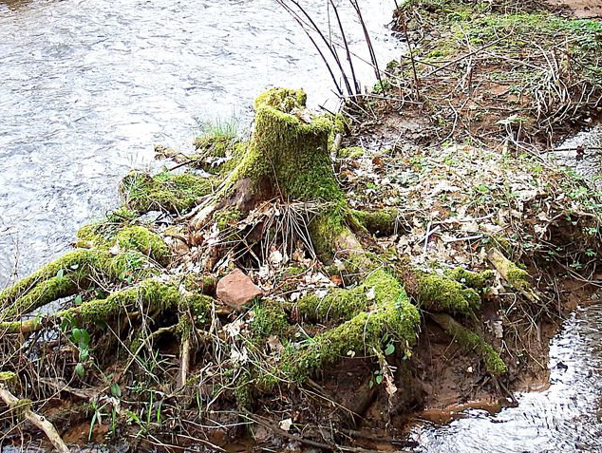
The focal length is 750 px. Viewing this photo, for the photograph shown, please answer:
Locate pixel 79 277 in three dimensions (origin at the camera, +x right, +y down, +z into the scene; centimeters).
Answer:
(-141, 33, 485)

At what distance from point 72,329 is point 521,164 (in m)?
3.80

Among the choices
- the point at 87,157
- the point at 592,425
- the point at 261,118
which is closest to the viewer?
the point at 592,425

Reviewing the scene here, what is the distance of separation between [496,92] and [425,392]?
4550 mm

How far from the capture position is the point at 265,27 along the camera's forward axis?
10.5m

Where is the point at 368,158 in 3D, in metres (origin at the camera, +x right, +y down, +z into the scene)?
(0.60, -0.60, 6.54)

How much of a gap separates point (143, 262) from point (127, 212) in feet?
3.46

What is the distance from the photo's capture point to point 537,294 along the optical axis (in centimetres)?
497

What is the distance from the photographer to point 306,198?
5008 millimetres

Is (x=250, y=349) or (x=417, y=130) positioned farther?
(x=417, y=130)

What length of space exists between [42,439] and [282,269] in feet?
5.56

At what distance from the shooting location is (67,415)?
14.1 ft

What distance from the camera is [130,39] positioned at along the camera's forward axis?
32.7 ft

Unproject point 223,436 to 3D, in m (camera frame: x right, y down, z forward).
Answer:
(-0.43, 1.17, 4.20)

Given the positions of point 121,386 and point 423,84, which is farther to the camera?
point 423,84

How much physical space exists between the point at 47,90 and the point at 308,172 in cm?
476

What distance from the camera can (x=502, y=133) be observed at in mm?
7176

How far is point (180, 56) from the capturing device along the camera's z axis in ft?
31.1

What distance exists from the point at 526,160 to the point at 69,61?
5.82 metres

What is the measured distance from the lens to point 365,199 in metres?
5.69

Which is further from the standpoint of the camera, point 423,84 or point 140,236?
point 423,84

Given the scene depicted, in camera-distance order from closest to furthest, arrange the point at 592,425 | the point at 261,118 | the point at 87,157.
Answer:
the point at 592,425 → the point at 261,118 → the point at 87,157

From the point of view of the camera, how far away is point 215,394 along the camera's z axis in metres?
4.25
